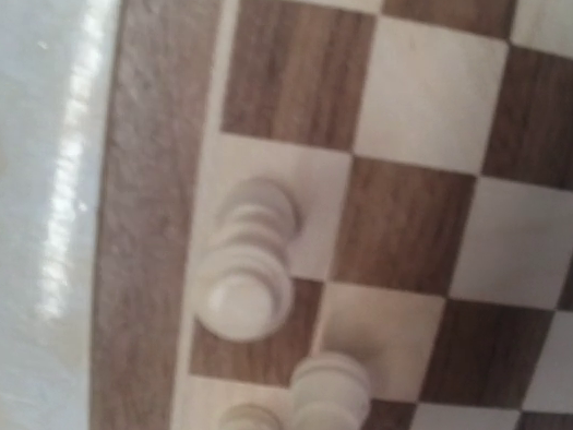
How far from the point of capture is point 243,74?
0.117 meters

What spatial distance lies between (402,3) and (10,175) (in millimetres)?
112

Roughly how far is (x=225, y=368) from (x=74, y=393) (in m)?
0.062

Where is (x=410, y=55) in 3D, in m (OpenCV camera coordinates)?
(0.027, -0.034, 0.115)

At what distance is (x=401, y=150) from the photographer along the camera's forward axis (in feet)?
0.397

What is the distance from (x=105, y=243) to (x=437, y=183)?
0.256 ft

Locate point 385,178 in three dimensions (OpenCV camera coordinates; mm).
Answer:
(22, -8, 123)

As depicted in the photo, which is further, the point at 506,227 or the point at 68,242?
the point at 68,242

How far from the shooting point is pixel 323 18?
4.47 inches

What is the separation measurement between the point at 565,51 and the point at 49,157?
133 millimetres

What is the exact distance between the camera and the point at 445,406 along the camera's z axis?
14.0 cm

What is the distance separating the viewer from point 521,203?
124 mm

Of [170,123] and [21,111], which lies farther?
[21,111]

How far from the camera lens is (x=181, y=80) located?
117 millimetres

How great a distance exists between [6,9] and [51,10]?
0.013 meters

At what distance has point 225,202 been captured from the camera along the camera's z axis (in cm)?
12.3

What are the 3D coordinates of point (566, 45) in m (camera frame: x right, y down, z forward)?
(0.063, -0.038, 0.114)

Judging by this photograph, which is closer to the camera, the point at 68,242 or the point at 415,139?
the point at 415,139

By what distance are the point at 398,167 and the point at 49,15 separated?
0.097 m

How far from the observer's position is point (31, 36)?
136mm

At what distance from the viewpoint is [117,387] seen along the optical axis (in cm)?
13.8
